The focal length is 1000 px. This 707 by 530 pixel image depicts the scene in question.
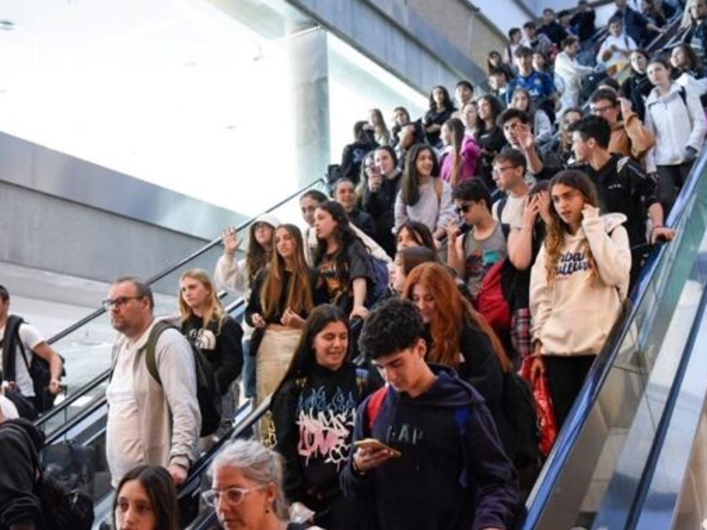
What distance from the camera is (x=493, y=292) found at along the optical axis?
515 centimetres

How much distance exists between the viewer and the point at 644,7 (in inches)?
550

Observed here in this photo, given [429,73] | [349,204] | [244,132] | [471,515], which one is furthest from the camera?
[429,73]

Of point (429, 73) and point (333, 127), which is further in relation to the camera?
point (429, 73)

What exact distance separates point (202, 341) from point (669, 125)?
14.6 feet

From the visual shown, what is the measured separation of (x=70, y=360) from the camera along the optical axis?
8.18 meters

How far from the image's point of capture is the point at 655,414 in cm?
333

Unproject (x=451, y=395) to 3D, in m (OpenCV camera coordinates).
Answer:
(0.29, 0.38, 2.93)

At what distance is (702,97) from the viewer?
8889mm

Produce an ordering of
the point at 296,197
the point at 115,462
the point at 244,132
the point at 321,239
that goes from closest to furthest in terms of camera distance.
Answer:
the point at 115,462 < the point at 321,239 < the point at 296,197 < the point at 244,132

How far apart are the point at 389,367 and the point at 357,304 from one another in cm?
281

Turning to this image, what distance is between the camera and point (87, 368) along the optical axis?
26.3ft

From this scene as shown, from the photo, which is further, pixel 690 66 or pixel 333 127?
pixel 333 127

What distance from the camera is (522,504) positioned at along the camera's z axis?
2.85m

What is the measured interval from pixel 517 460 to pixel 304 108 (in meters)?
11.9

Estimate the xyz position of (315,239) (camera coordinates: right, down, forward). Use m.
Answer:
(-0.27, -0.18, 7.08)

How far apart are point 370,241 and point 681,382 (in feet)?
10.9

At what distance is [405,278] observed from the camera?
13.7 ft

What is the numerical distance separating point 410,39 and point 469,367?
15.2 meters

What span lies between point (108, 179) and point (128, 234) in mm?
696

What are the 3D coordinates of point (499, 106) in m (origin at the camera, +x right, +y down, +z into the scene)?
(1.35, -1.47, 9.32)

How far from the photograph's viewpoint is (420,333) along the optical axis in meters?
2.98

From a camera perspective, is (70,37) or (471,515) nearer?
(471,515)
